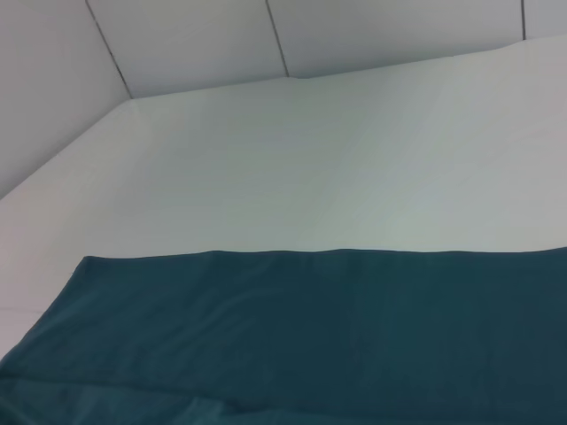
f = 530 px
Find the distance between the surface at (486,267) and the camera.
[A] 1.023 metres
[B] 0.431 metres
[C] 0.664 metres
B
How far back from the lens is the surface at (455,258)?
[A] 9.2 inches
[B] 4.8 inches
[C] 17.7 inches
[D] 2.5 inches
C
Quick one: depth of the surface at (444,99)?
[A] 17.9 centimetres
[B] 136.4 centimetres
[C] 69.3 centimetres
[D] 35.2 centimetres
C
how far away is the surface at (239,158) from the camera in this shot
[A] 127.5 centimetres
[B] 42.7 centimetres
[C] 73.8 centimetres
C
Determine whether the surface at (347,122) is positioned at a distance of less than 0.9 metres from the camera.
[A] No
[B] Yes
B
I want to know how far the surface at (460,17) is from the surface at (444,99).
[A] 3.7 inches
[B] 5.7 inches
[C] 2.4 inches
B
